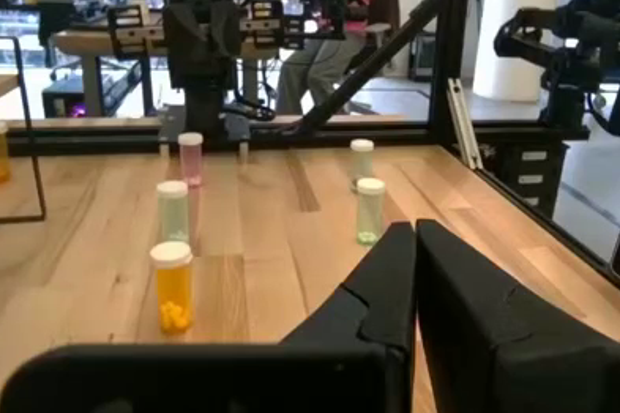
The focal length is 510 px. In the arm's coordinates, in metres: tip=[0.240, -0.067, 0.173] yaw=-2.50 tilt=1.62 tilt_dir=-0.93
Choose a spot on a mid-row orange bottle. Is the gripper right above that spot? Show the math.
Mid-row orange bottle: pixel (172, 287)
Where the gripper would land: below the picture
Offset right in the picture ≈ -0.134 m
Offset up in the picture ≈ 0.211 m
Picture right, in the arm's axes = (cos(yaw), sin(yaw)) = (cos(-2.50), sin(-2.50)) = (-0.801, -0.598)
Picture up, in the arm's axes = (-sin(yaw), cos(yaw)) = (0.598, -0.801)
Move = offset right × picture right + offset up × picture up = -0.134 × (-0.801, -0.598) + 0.211 × (0.598, -0.801) = (0.234, -0.089) m
Target = tip + move = (0.240, -0.067) + (0.234, -0.089) = (0.474, -0.156) m
Distance to move = √(0.234² + (-0.089)²) = 0.250 m
Lined up (within 0.02 m)? 0.250 ≥ 0.02, so no
